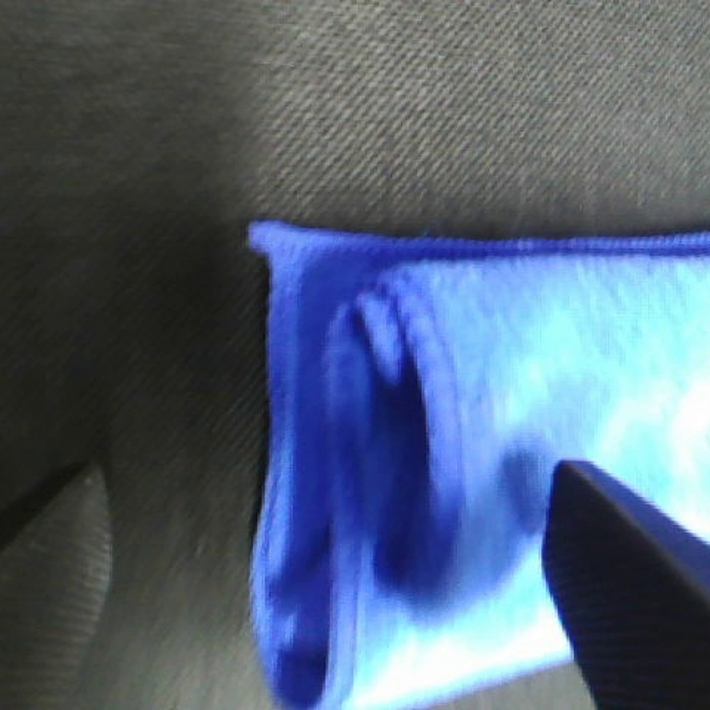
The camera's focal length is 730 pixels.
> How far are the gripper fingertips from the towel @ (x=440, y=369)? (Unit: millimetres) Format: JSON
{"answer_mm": 31}
